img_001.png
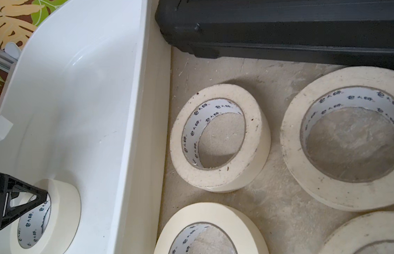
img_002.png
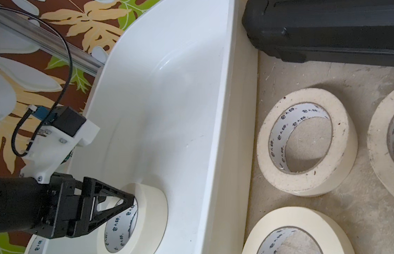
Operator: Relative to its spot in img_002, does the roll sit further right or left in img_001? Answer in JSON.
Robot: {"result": "left"}
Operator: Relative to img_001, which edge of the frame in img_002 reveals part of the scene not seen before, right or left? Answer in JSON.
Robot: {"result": "left"}
